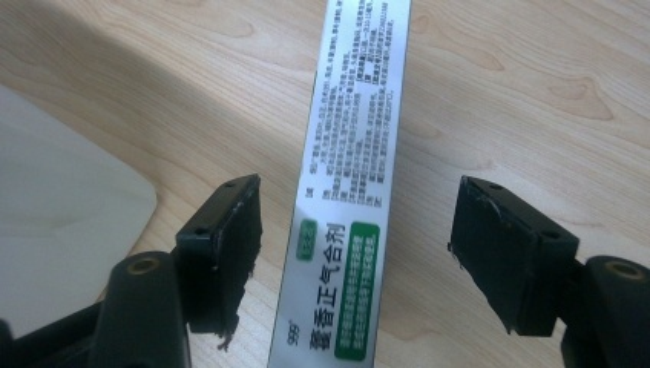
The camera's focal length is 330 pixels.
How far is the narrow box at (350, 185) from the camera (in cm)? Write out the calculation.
Actual size ≈ 2.6 cm
Endpoints: (299, 180), (391, 189)
Apparent size = √((391 − 299)² + (189 − 180)²) = 92 px
Depth = focal length × actual size / apparent size = 330 × 2.6 / 92 = 9.3 cm
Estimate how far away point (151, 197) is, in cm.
18.2
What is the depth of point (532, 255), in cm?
6.9
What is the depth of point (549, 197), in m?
0.184
